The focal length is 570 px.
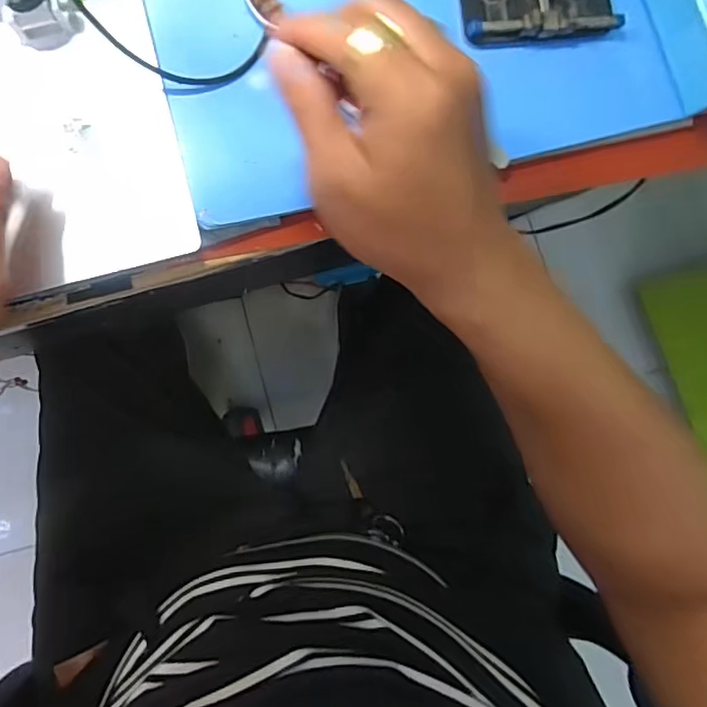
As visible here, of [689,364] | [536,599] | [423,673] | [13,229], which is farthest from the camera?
[689,364]

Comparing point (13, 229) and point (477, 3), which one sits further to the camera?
point (477, 3)

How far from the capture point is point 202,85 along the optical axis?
1.013ft

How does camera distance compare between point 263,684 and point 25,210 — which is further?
point 263,684

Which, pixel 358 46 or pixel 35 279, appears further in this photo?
pixel 35 279

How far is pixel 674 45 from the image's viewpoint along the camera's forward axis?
35.1cm

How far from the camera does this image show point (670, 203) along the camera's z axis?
125.1 cm

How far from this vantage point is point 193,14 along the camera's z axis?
0.31 meters

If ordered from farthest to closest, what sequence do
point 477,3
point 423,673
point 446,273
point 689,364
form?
1. point 689,364
2. point 423,673
3. point 477,3
4. point 446,273

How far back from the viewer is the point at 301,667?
14.27 inches

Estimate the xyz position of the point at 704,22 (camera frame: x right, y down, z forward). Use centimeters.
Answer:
(19.4, -19.0, 33.3)

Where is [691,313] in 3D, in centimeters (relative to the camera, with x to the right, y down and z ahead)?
(58.7, -9.0, 114.9)

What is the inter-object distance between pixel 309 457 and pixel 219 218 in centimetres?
40.2

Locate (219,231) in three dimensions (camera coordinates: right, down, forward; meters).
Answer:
(-0.080, -0.073, 0.319)

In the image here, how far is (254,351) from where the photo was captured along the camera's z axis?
1123 millimetres

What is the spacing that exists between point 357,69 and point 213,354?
96.5 cm

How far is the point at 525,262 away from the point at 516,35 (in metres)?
0.16

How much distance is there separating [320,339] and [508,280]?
0.87m

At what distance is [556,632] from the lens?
1.748 feet

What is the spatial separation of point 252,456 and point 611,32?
51.2cm

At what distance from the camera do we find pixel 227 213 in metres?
0.31

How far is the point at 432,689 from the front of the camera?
0.37 metres

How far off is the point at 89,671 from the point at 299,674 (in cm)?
23.3
